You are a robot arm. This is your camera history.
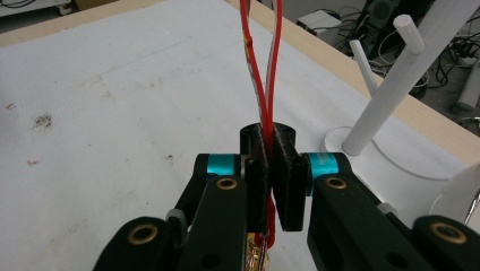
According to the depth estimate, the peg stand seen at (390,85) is 181 mm from the camera.
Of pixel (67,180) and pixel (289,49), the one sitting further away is pixel (289,49).
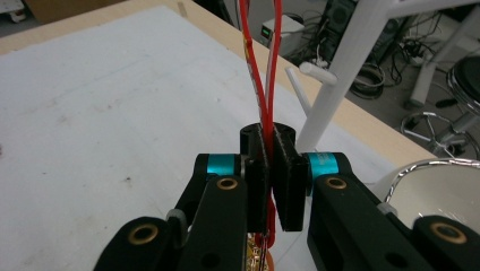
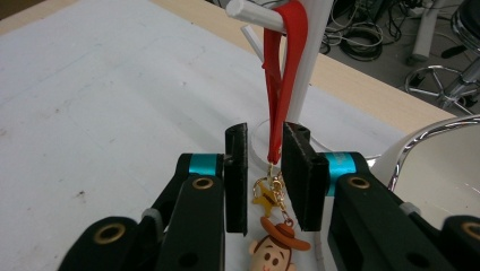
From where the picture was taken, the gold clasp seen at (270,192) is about 200 mm away.
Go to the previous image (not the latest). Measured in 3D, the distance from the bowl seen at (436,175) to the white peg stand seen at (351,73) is 108 mm.
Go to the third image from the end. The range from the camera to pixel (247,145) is 112 mm.
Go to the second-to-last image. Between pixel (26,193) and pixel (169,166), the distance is 140 mm.
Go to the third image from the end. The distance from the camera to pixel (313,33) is 1346 mm.
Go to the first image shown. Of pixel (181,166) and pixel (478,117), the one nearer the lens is pixel (181,166).
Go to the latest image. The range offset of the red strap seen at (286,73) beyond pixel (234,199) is 47 mm.
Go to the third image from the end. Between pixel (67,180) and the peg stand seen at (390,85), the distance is 292 mm.
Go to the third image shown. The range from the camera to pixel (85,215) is 208 mm.
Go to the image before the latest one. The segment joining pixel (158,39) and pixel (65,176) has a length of 267 mm.
